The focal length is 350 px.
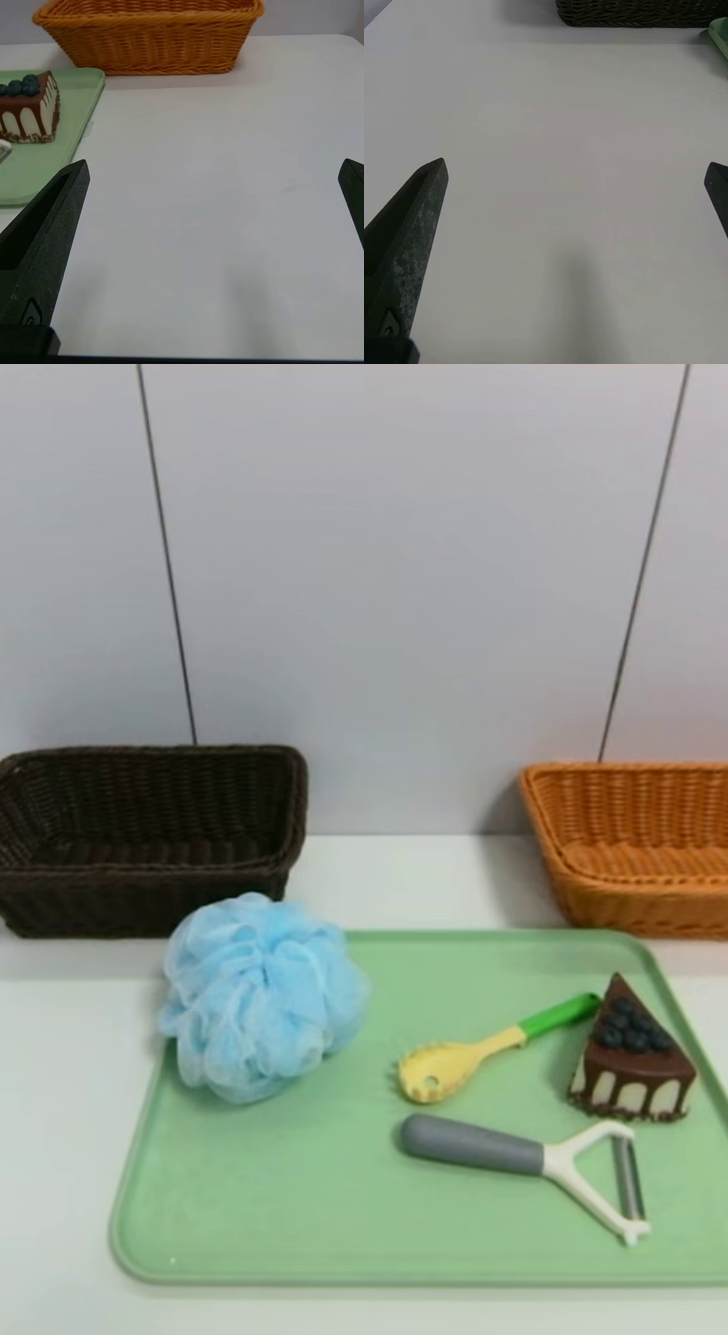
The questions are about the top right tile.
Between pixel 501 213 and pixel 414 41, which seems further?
pixel 414 41

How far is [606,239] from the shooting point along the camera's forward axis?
20.8 cm

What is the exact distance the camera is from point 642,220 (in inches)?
8.52

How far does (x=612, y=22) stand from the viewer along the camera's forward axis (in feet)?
1.398

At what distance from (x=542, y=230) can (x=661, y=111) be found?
0.531 feet

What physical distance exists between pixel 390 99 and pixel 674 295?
0.286m

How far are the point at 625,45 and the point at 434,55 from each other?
8.46 inches

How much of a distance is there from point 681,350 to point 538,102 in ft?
0.734

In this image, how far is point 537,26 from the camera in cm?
43.7

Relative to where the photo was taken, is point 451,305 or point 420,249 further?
point 451,305

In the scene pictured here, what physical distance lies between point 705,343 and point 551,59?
302 millimetres

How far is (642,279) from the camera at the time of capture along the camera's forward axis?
0.189 metres

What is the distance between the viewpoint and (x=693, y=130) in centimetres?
28.1

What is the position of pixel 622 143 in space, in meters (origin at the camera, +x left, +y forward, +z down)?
(-0.059, 0.270, -0.030)

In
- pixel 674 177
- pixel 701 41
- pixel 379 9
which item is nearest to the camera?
pixel 674 177

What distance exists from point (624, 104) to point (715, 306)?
18.8cm

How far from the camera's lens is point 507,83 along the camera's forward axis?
0.338 metres

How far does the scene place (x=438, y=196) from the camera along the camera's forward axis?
114mm

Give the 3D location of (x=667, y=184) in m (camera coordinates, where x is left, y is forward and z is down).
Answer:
(-0.084, 0.238, 0.002)

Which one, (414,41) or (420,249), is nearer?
(420,249)

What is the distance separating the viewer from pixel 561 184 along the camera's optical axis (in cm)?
23.9

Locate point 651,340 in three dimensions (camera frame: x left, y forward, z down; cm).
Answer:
(-5.1, 16.6, 7.6)

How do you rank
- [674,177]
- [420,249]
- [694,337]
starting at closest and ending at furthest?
[420,249] < [694,337] < [674,177]
